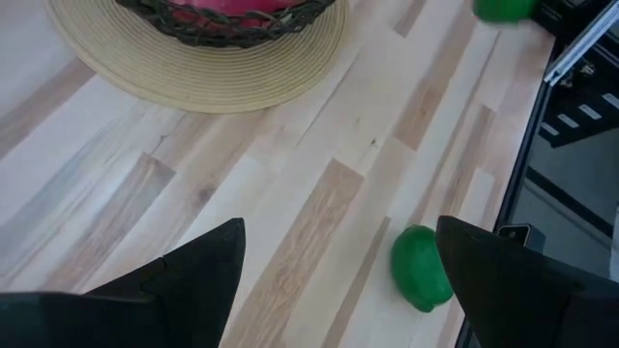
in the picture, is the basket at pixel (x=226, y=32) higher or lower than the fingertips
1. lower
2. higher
2
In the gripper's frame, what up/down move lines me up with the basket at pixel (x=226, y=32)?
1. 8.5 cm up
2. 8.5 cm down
1
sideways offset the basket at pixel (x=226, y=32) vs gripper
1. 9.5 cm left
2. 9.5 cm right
1
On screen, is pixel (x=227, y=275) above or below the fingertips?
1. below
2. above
1
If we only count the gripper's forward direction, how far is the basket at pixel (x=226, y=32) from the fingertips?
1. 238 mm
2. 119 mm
1
